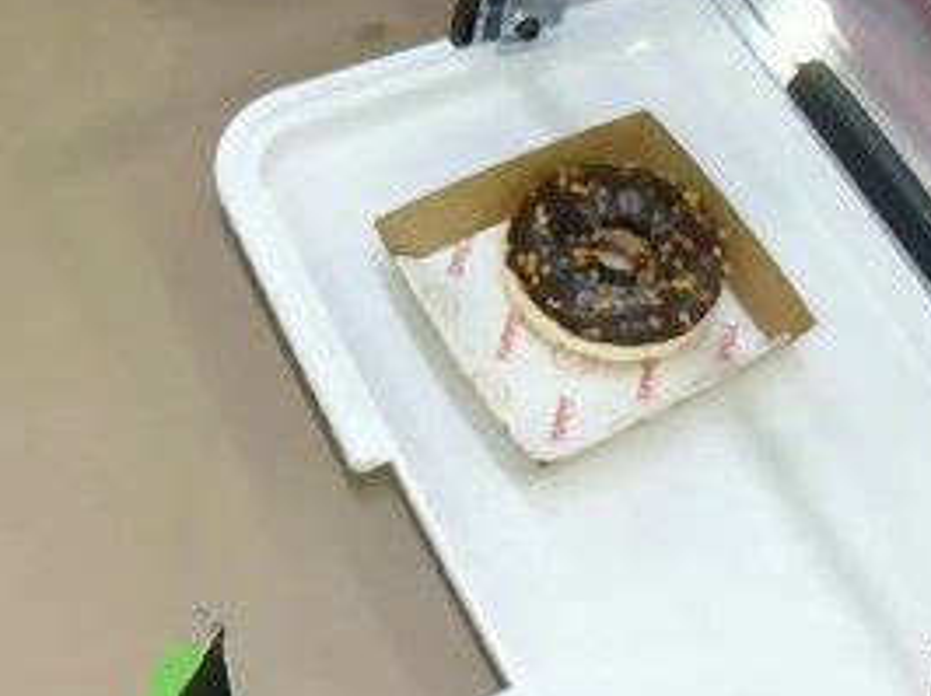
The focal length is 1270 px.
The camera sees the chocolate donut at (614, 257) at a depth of 52.6cm.
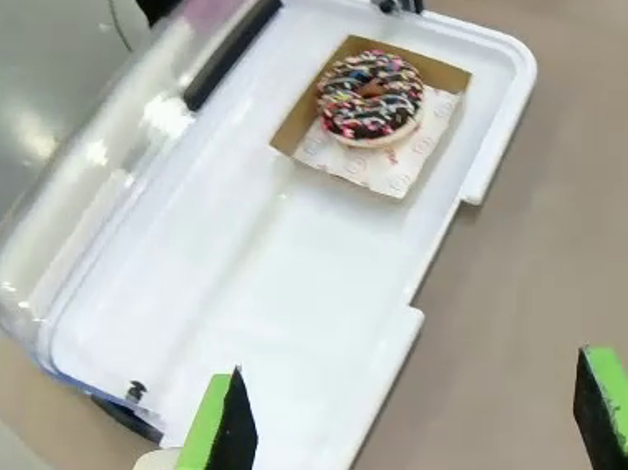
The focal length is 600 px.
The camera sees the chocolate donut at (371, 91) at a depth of 51.0cm.
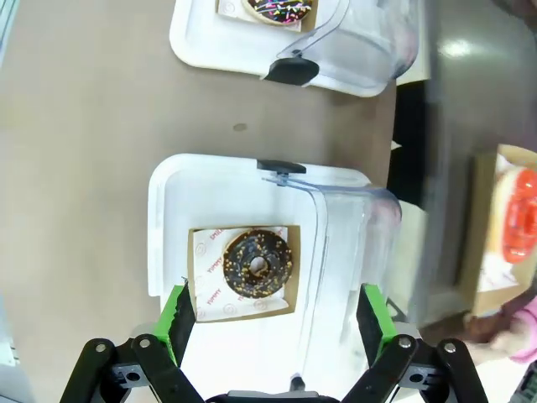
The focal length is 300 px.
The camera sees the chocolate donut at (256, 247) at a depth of 37.8cm.
